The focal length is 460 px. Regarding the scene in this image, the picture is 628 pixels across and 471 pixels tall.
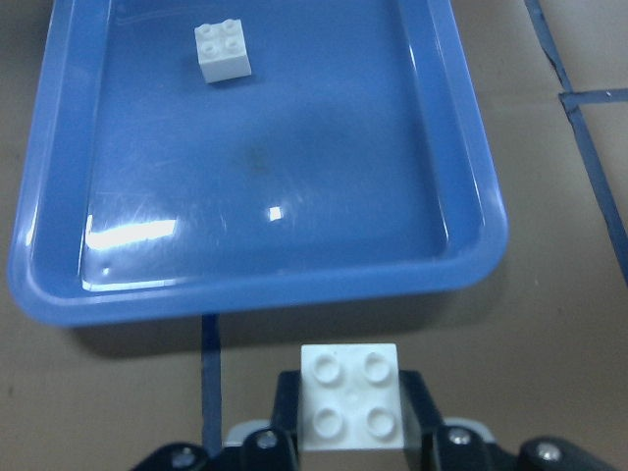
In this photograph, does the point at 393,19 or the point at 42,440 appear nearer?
the point at 42,440

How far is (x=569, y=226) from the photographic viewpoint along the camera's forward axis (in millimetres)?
268

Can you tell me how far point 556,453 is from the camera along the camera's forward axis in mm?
102

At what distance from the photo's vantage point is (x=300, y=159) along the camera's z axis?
0.290 m

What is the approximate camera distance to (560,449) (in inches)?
4.06

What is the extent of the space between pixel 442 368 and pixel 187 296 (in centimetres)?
13.6

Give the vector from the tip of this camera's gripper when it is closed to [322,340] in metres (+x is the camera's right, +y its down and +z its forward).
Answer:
(-0.008, -0.001, 0.087)

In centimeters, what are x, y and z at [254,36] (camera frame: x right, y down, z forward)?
(-4.5, -14.4, 33.1)

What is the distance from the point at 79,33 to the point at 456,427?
0.335 meters

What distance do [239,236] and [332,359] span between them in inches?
5.42

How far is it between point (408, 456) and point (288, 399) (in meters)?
0.041

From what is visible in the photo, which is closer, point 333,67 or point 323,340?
point 323,340

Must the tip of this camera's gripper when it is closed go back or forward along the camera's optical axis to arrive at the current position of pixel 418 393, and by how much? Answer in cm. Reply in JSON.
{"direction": "back", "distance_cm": 2.1}

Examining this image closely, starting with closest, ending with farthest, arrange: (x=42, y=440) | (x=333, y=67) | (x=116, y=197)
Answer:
(x=42, y=440) → (x=116, y=197) → (x=333, y=67)

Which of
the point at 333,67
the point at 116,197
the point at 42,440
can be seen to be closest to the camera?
the point at 42,440

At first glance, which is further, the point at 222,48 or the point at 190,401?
the point at 222,48

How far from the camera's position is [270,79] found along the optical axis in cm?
31.5

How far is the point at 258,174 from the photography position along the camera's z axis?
28.7 centimetres

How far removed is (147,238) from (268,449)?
194 millimetres

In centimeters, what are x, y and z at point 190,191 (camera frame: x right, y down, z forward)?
(-7.8, -2.7, 28.4)

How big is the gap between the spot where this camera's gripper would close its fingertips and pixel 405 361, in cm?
8.9

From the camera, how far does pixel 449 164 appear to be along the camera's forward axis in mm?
271

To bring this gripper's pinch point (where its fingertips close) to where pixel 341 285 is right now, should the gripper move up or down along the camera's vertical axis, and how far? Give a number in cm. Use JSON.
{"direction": "up", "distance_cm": 3.3}

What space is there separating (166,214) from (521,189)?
0.217 m

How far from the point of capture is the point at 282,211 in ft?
0.910

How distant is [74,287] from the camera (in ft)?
0.842

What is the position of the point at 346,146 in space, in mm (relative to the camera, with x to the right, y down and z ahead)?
(20, -57, 293)
